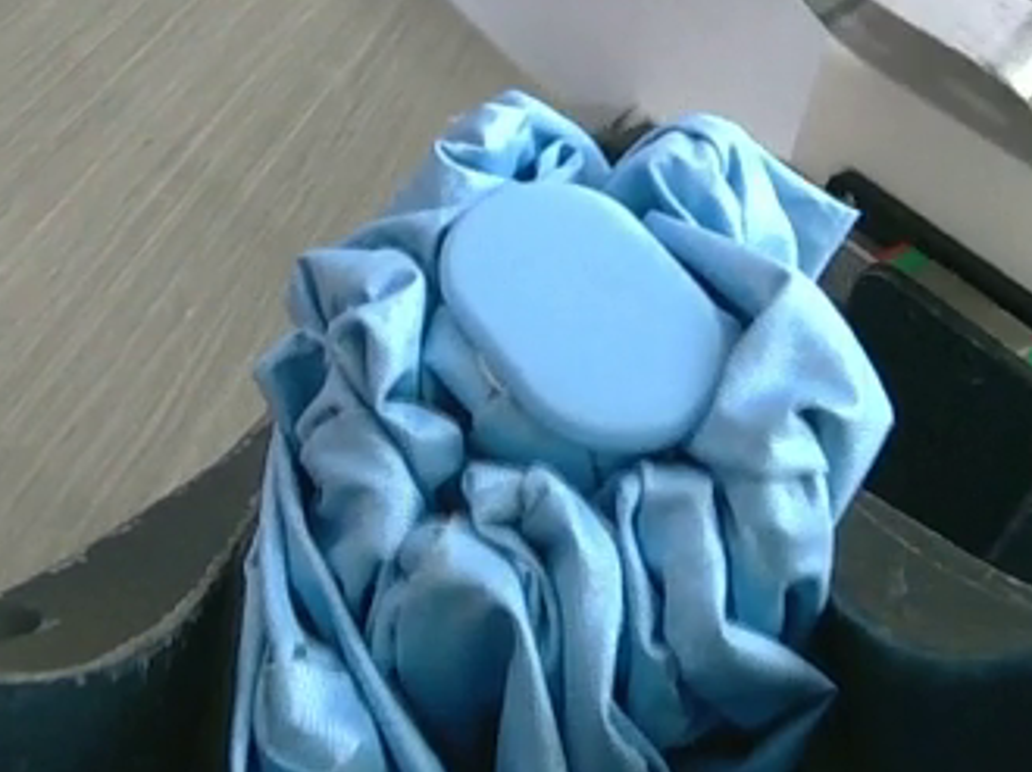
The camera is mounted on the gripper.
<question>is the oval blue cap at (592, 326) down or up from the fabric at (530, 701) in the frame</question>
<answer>up</answer>
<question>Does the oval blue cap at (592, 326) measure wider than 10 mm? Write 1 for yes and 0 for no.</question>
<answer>1</answer>
